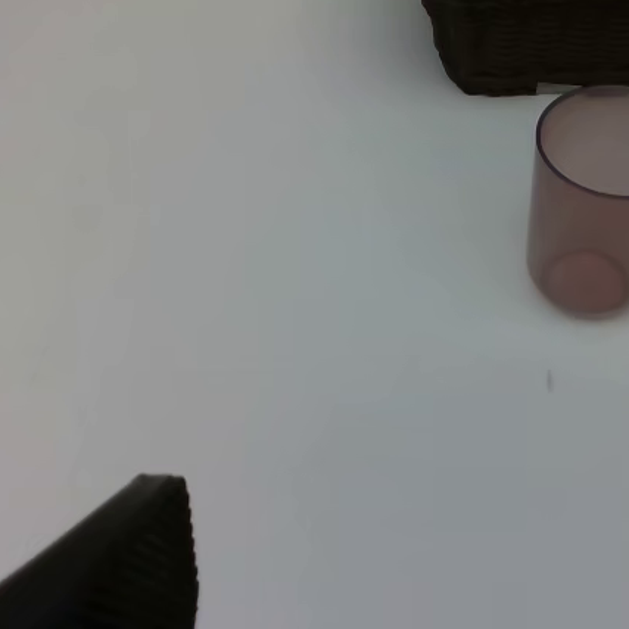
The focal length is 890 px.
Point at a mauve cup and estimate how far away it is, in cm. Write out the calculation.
Location: (617, 156)
Edge pixels: (605, 314), (623, 87)
Size in pixels = sqrt((623 - 605)^2 + (314 - 87)^2) = 228 px
Real size ≈ 10.7 cm
Depth = focal length * real size / size in pixels = 890 * 10.7 / 228 = 41.8 cm
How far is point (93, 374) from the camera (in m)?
0.42
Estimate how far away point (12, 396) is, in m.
0.41
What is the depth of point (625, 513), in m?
0.38
